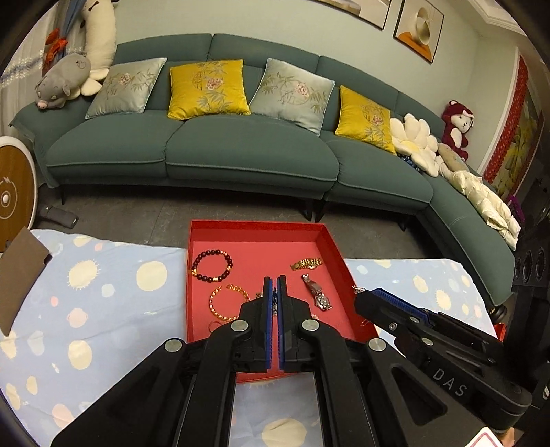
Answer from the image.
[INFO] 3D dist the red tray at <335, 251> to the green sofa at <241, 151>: 554mm
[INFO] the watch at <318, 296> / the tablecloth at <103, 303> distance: 330mm
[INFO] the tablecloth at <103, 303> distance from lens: 219mm
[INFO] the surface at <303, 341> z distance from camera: 75mm
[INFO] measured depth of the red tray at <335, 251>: 352mm
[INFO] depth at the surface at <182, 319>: 247mm
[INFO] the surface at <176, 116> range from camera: 829mm
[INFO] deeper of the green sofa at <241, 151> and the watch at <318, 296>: The green sofa
